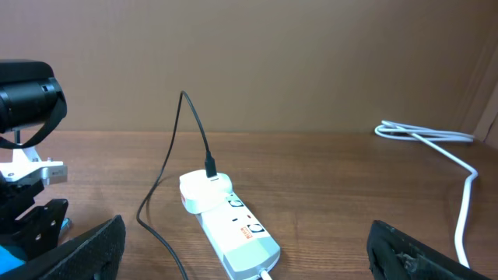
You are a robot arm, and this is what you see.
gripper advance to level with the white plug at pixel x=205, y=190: 7.9 inches
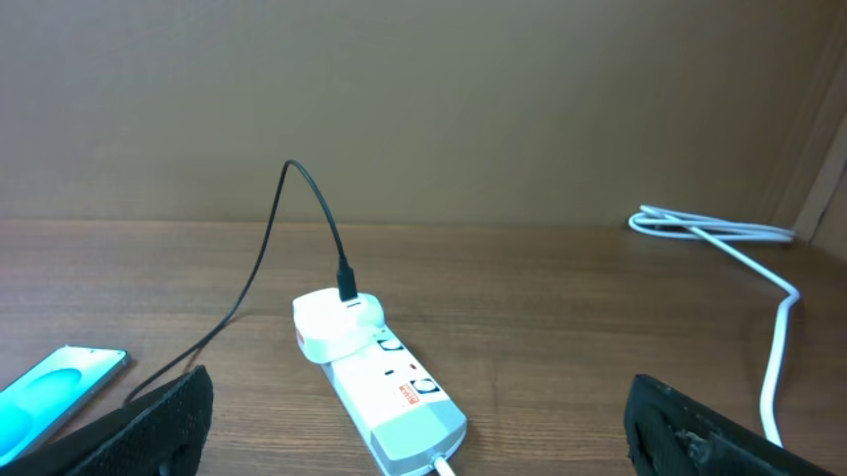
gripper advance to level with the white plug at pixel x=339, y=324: 7.9 inches
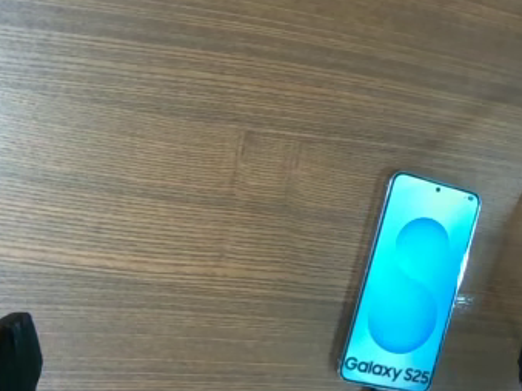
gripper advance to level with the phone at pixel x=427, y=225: 8.5 inches
